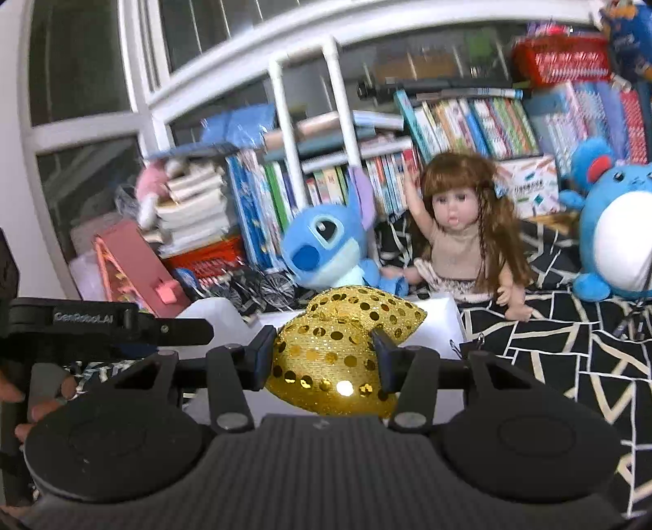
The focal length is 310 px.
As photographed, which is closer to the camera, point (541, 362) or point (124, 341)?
point (124, 341)

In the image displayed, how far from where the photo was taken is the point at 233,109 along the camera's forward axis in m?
0.753

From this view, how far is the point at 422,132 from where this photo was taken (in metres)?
0.484

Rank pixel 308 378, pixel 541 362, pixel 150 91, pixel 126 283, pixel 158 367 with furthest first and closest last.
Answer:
pixel 150 91 → pixel 126 283 → pixel 541 362 → pixel 308 378 → pixel 158 367

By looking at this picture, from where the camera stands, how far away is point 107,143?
681mm

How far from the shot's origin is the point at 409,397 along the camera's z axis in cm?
7.2

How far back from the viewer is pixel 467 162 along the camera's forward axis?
1.166ft

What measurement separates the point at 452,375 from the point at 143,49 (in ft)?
3.842

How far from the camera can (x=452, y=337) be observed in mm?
348

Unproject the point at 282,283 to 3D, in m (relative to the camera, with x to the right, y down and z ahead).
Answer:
(-0.083, 0.036, 0.577)

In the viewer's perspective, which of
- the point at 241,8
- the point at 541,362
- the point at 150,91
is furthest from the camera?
the point at 150,91

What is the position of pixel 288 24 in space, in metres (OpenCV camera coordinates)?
(-0.087, -0.578, 0.562)

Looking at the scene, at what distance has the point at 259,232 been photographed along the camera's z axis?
597mm

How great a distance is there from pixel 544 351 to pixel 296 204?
48.6cm

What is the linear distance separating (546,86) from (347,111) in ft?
1.295

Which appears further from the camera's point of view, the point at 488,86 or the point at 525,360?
the point at 488,86

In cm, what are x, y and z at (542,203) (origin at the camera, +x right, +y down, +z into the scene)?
(37.4, -10.4, 42.1)

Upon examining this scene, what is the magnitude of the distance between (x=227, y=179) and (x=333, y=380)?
55.1 cm

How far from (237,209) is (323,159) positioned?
198mm

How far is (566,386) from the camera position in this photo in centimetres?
21.8

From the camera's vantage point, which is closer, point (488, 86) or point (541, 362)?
point (541, 362)

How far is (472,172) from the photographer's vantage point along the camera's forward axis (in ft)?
1.157

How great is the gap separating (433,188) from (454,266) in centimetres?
12.0
